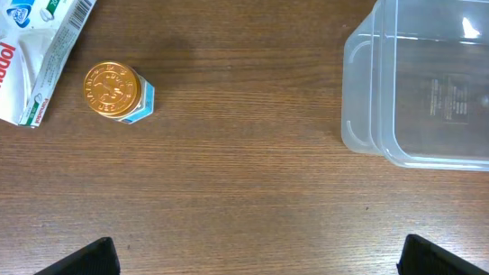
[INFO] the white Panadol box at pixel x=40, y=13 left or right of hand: left
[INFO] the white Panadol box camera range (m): 0.222
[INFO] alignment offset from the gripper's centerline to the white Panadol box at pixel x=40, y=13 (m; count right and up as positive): (-0.171, 0.067)
